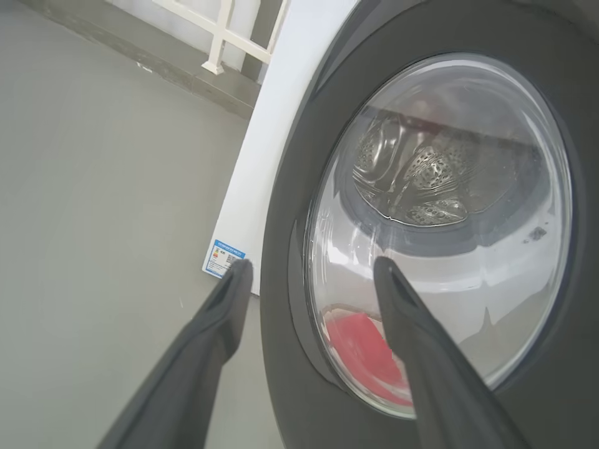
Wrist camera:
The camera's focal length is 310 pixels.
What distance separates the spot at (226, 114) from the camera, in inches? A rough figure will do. The estimated depth of the spot at (226, 114) from the camera is 47 in.
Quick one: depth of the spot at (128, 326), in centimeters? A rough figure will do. The spot at (128, 326) has a depth from the camera of 61 cm.
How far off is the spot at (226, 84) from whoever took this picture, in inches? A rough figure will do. Looking through the camera, the spot at (226, 84) is about 47 in away.
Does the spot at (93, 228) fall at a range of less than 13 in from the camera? no
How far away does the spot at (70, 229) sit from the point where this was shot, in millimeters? The spot at (70, 229) sits 686 mm from the camera.
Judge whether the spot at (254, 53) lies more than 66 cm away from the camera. yes
